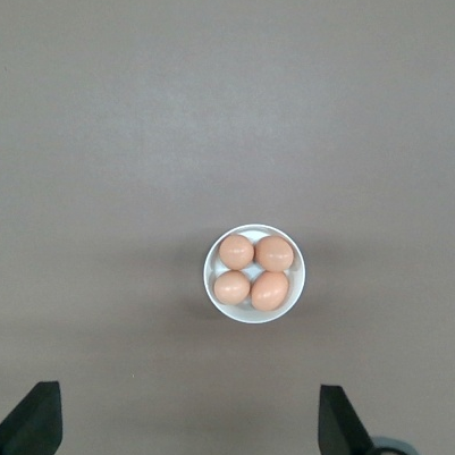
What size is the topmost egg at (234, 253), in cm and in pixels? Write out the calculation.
Actual size ~ 4.0 cm
Edge pixels: (224, 264), (248, 240)
Size in the image = sqrt((248 - 224)**2 + (264 - 240)**2) = 34 px
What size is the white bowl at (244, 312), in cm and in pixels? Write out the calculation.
Actual size ~ 12.2 cm
Edge pixels: (203, 273), (304, 273)
Size in the image = 304 - 203 = 101 px
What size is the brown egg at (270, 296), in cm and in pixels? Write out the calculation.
Actual size ~ 4.5 cm
Edge pixels: (270, 272), (270, 310)
Size in the image = 310 - 272 = 38 px
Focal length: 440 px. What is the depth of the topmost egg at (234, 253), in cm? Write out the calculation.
Distance = focal length * actual size / size in the image = 440 * 4.0 / 34 = 51.8 cm
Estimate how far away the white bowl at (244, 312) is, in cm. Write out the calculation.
Distance = focal length * actual size / size in the image = 440 * 12.2 / 101 = 53.1 cm
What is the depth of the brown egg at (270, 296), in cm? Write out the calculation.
Distance = focal length * actual size / size in the image = 440 * 4.5 / 38 = 52.1 cm
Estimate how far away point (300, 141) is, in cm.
54.6
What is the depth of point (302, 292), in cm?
57.1
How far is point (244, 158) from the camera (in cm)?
54.8
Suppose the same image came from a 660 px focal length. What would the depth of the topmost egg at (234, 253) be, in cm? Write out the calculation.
Distance = focal length * actual size / size in the image = 660 * 4.0 / 34 = 77.6 cm
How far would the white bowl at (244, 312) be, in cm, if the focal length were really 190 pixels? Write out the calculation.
Distance = focal length * actual size / size in the image = 190 * 12.2 / 101 = 23.0 cm
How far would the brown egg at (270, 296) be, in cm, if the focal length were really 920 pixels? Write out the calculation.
Distance = focal length * actual size / size in the image = 920 * 4.5 / 38 = 108.9 cm
